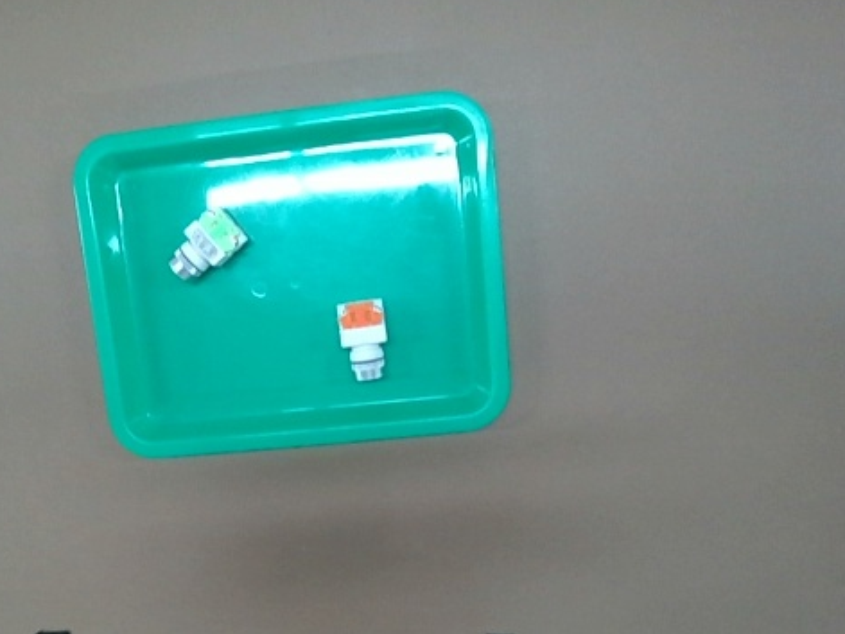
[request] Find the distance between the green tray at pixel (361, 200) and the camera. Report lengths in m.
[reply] 0.566 metres
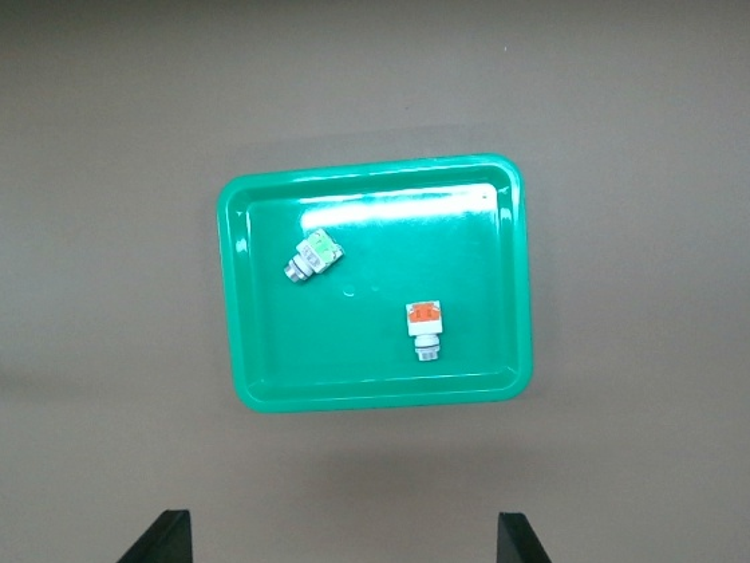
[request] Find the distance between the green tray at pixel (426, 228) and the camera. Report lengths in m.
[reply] 0.580 metres
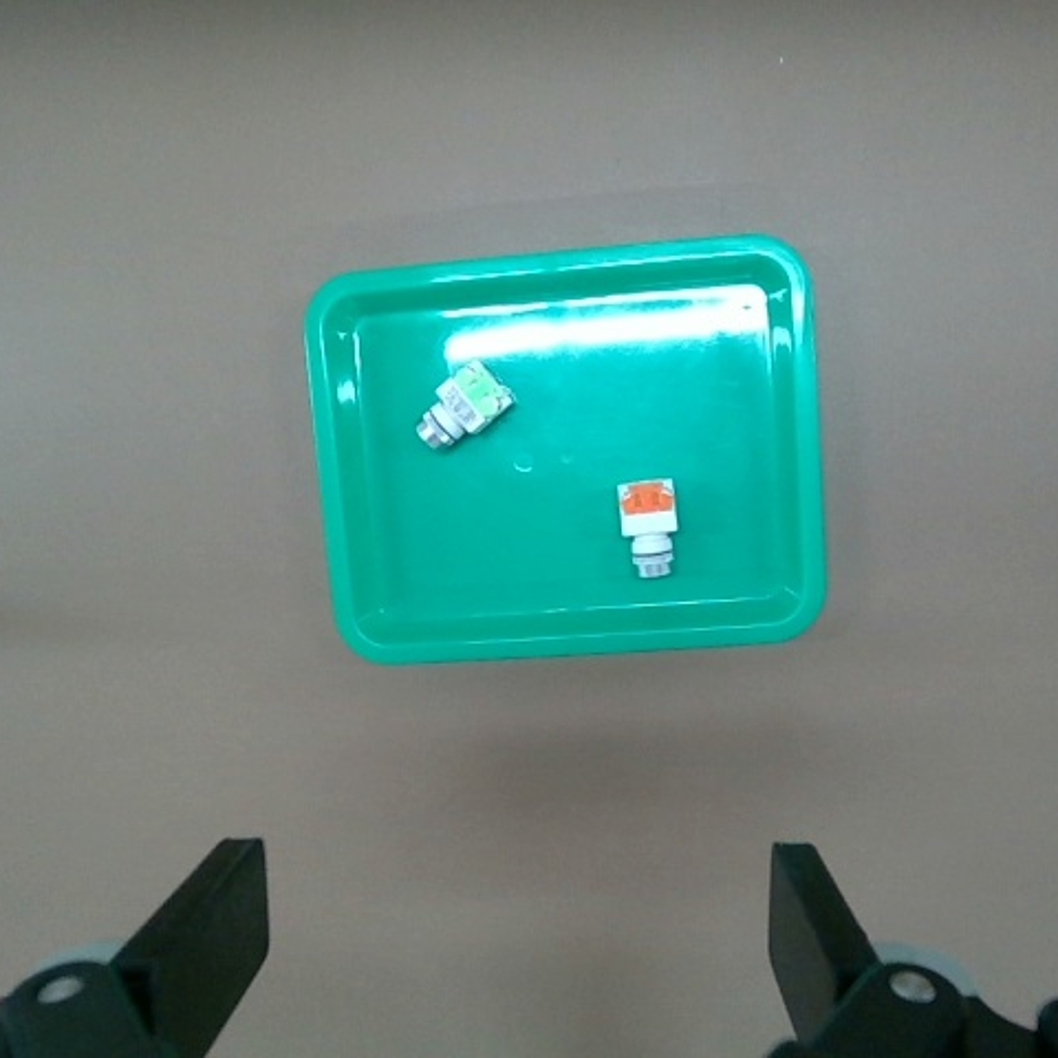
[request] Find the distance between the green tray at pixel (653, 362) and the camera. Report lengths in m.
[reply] 0.577 metres
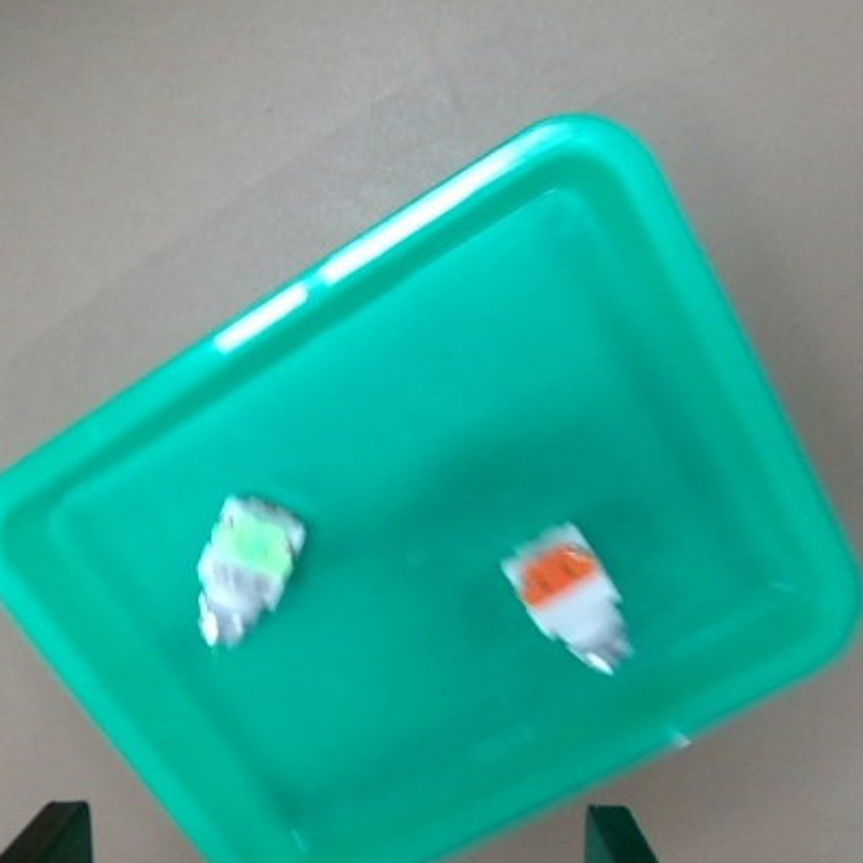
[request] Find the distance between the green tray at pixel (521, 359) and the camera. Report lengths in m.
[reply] 0.363 metres
